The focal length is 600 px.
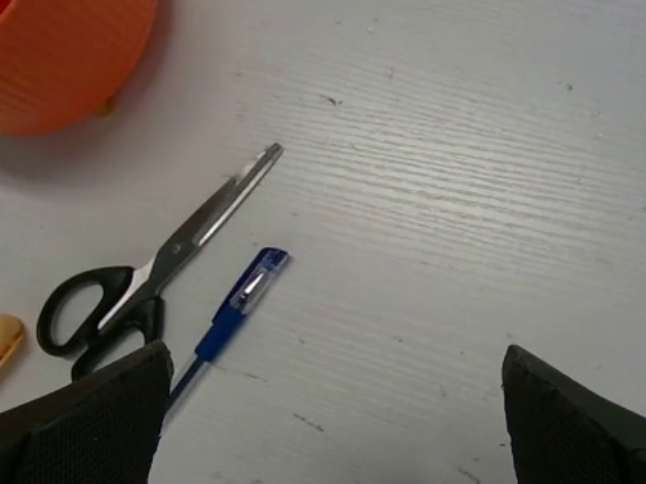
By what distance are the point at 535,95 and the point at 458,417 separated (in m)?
0.149

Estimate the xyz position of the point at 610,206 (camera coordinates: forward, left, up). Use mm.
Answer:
(254, -125, 15)

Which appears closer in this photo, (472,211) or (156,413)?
(156,413)

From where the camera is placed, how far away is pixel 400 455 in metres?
0.265

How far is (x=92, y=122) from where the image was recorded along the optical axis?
0.324m

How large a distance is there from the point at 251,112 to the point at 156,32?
69mm

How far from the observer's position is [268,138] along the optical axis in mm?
298

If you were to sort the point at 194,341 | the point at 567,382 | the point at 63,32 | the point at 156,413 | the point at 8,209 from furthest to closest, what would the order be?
the point at 8,209 > the point at 194,341 > the point at 63,32 > the point at 156,413 > the point at 567,382

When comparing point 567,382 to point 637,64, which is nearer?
point 567,382

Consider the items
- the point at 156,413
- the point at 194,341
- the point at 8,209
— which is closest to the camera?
the point at 156,413

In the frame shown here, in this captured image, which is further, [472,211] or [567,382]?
[472,211]

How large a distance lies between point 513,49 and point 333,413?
18.6 cm

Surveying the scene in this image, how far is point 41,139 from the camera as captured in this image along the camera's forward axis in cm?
33.1

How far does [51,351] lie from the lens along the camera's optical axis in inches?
12.09

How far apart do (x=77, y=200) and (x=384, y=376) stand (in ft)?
0.602

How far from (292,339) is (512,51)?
0.547 ft

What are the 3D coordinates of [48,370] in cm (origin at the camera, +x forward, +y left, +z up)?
(31.5, 14.3, -6.7)

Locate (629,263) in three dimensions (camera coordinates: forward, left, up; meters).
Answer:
(0.250, -0.133, -0.009)

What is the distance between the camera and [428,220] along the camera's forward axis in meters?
0.274

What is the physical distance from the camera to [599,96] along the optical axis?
0.856 feet

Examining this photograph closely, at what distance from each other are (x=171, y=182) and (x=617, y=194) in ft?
0.692

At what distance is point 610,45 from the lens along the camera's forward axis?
0.262 m

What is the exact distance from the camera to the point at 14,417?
0.321ft
